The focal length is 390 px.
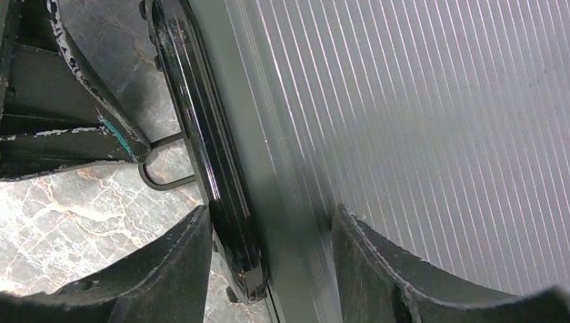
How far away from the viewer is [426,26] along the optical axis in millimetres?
164

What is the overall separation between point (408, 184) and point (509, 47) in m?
0.08

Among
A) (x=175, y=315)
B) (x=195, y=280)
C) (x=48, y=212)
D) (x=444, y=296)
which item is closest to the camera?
(x=444, y=296)

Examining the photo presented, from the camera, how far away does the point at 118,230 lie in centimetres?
22.6

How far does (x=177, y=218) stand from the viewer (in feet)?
0.77

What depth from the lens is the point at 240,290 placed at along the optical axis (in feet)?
0.49

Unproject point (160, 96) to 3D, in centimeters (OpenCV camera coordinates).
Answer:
(-7.4, -3.8, 23.2)

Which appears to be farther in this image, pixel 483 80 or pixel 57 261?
pixel 57 261

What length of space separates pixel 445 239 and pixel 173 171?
152mm

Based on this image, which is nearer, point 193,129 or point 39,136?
point 193,129

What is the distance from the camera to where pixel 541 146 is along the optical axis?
0.18 metres

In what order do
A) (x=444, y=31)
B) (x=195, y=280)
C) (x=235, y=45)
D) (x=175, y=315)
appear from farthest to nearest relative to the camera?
(x=444, y=31) → (x=235, y=45) → (x=195, y=280) → (x=175, y=315)

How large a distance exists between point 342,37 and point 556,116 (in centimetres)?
10.7

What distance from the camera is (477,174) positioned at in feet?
0.56

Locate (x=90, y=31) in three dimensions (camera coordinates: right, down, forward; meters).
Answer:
(-0.112, -0.075, 0.223)

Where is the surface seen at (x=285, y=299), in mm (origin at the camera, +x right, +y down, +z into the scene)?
(0, 54, 152)

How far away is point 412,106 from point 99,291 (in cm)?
13.5

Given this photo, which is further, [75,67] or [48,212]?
[48,212]

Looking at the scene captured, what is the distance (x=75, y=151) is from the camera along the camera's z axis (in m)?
0.19

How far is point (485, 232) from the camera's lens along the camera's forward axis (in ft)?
0.56

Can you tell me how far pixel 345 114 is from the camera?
0.508 ft

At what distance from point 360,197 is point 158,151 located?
0.428 feet

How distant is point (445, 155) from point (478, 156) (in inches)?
0.65
